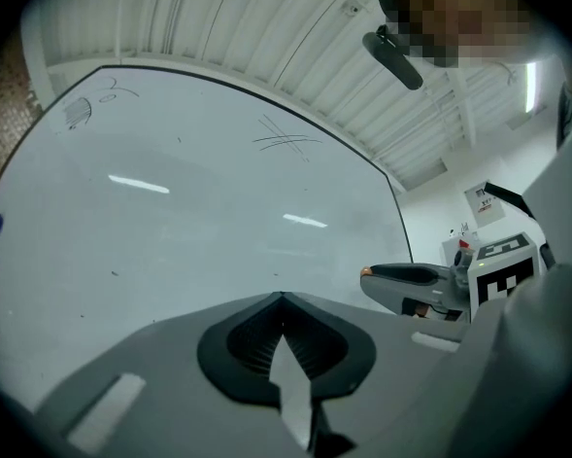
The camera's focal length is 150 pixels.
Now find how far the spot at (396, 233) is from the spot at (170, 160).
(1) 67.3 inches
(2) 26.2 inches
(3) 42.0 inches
(2) 26.2 inches
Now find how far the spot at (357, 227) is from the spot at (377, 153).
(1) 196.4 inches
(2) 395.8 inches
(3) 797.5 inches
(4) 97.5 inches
(4) 97.5 inches
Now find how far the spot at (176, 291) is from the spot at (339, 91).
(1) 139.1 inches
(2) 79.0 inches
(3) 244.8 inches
(2) 79.0 inches
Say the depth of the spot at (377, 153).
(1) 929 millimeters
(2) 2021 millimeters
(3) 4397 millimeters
(2) 2021 millimeters
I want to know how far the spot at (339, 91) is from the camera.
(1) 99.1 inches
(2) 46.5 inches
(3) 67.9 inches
(2) 46.5 inches
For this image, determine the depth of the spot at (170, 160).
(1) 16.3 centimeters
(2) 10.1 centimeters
(1) 16.3 centimeters
